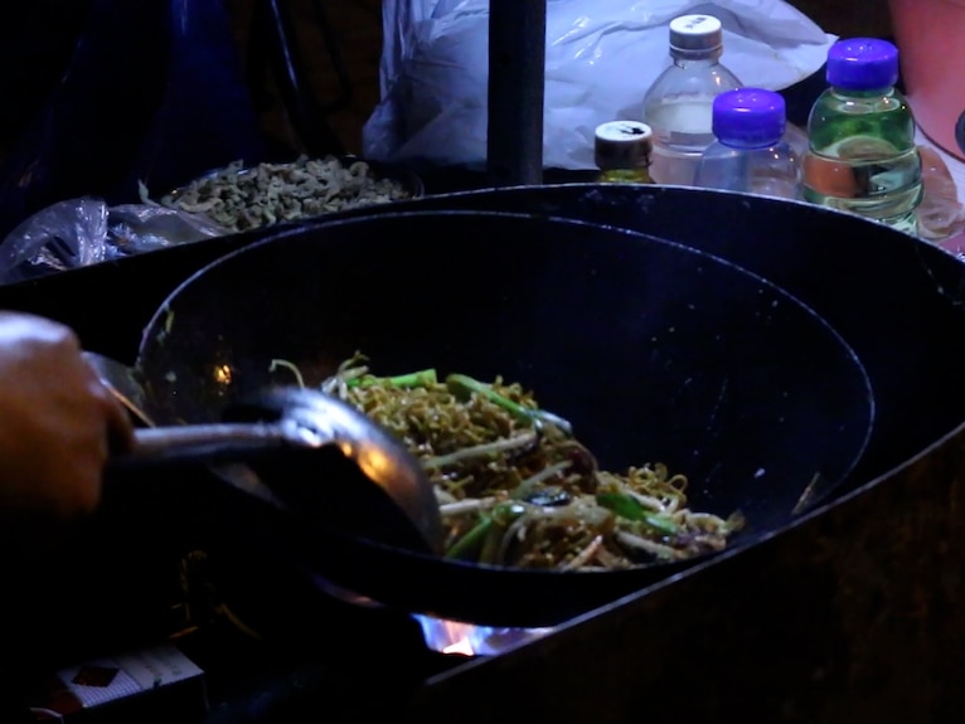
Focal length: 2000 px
Relative to the camera, the large metal wok at pixel (x=551, y=338) sits at a depth of 1.16 m.
The real width of the plastic water bottle at pixel (x=863, y=136) is roughly 0.07 m.
In real life, the large metal wok at pixel (x=551, y=338) is about 0.40 m long.
The width across the blue bottle cap at pixel (x=862, y=64) works out to 0.05 m.
The physical width of the blue jar lid at pixel (x=748, y=117) comes out to 0.05 m.
